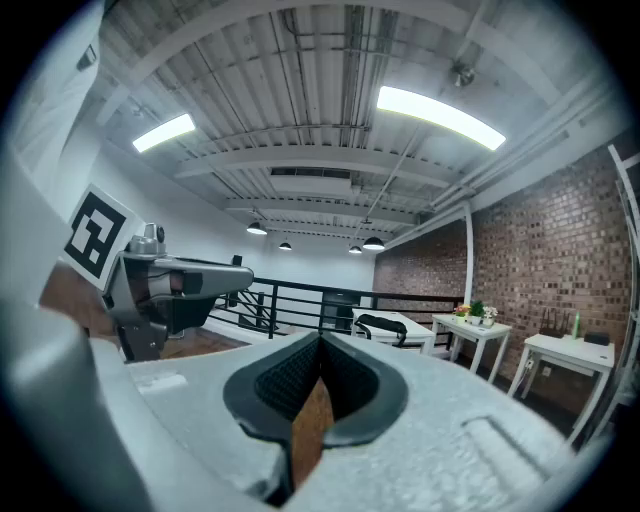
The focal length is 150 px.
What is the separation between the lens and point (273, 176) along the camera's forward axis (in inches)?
90.91

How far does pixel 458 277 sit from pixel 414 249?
1.794m

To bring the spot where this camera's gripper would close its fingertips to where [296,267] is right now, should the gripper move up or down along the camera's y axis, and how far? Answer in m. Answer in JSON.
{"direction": "down", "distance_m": 0.367}

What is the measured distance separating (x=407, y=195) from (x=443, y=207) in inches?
33.61

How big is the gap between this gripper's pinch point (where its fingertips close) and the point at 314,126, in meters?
2.241

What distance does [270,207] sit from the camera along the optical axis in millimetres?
3840

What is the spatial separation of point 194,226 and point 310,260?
13.544 feet

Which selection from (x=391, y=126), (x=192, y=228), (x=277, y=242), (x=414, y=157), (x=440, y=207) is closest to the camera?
(x=391, y=126)

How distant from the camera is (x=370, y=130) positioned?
153.7 cm

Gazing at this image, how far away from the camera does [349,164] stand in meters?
1.889

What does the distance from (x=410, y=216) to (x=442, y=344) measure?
314.2 cm

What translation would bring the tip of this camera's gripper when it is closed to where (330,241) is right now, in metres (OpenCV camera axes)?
(0.362, -0.689, 6.034)

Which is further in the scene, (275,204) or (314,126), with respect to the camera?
(275,204)

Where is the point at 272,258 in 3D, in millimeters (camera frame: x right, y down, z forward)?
(-2008, 60, 5992)

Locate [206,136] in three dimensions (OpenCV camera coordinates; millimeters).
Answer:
(-1770, -1854, 1611)

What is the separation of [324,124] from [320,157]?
44.3 cm

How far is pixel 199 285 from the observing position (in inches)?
4.37

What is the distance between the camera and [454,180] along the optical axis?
178.0cm

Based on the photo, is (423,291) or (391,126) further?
(423,291)

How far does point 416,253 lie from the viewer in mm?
3689

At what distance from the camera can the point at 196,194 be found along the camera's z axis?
9.735 ft

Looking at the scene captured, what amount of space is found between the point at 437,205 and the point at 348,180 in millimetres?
1808

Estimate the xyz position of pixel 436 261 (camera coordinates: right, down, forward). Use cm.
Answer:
(247.8, 9.6, 281.8)

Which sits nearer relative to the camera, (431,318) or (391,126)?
(391,126)

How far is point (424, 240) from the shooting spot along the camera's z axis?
132.44 inches

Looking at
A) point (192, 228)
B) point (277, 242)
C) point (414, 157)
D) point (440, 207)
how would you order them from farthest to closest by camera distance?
1. point (277, 242)
2. point (192, 228)
3. point (440, 207)
4. point (414, 157)

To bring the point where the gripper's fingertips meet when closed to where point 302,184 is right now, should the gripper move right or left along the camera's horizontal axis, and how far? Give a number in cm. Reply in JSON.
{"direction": "left", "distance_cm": 33.0}
